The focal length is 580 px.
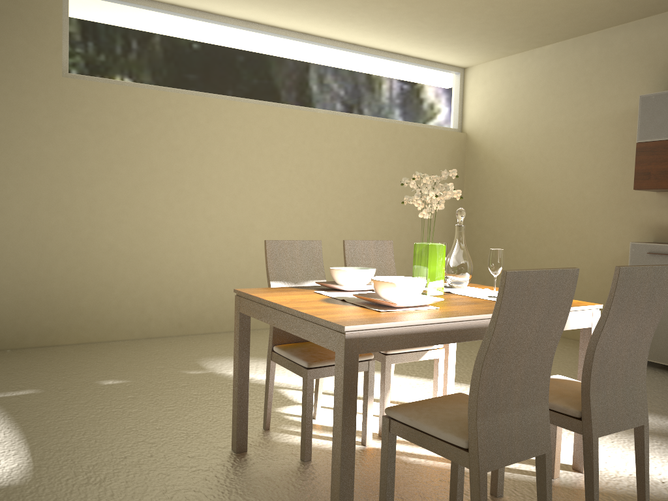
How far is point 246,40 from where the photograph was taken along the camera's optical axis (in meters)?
5.60

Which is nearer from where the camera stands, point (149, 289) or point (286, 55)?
point (149, 289)

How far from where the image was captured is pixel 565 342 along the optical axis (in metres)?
5.61

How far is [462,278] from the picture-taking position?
303 cm

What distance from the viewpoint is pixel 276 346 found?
9.83 feet

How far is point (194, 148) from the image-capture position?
528cm

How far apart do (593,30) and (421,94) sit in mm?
1937

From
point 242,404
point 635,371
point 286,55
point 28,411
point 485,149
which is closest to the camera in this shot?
point 635,371

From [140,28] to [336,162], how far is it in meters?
2.25

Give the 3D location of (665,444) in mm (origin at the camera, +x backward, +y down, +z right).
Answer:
(-3081, 1034, 1763)

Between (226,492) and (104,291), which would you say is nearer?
(226,492)

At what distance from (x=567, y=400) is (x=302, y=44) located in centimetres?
471

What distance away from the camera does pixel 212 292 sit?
5.47m

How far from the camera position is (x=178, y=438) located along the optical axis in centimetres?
295

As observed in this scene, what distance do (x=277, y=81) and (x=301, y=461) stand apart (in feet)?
13.5

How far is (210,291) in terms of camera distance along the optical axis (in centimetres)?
546

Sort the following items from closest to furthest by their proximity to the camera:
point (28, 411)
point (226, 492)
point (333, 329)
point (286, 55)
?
1. point (333, 329)
2. point (226, 492)
3. point (28, 411)
4. point (286, 55)

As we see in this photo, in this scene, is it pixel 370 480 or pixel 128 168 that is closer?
pixel 370 480

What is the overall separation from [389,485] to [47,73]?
4.21 meters

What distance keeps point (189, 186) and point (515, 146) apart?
3.54 metres

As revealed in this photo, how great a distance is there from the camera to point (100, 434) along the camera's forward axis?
2968 millimetres

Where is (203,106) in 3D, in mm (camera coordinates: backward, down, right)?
(-5302, -1324, -1193)

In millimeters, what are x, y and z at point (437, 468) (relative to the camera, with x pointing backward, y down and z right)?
(-2698, 1014, 482)
